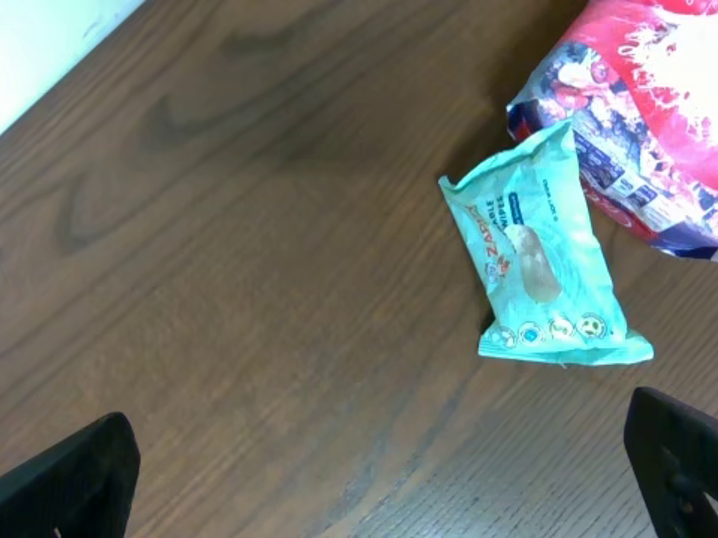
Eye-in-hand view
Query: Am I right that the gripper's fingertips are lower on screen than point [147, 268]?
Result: Yes
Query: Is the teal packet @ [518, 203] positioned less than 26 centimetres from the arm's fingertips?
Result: Yes
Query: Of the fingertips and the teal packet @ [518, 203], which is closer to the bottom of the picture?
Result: The fingertips
